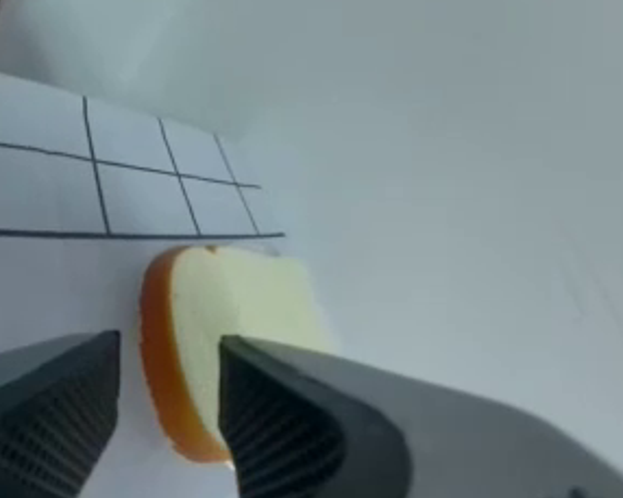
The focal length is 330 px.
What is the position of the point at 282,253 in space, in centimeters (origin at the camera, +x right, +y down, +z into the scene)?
(-2.5, 0.4, 29.2)

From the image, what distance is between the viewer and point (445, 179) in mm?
256

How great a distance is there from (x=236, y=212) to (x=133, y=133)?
104 mm

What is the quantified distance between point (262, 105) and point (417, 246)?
0.196m

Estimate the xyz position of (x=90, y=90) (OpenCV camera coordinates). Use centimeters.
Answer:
(-31.9, -23.5, 37.4)

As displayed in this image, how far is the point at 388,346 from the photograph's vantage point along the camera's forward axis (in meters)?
0.283

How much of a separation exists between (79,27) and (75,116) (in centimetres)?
26.9

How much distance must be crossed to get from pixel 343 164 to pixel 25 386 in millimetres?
273

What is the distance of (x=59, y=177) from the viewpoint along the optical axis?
0.134m

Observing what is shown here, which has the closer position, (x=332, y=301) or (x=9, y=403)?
(x=9, y=403)

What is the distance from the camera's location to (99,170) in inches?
6.26

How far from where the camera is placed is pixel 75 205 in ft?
0.452

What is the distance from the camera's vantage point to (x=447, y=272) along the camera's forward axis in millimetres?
261

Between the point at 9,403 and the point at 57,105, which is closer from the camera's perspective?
the point at 9,403

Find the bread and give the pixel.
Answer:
(245, 301)

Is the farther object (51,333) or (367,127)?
(367,127)

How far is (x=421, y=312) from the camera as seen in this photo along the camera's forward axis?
0.271 meters

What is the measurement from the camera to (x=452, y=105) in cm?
24.7
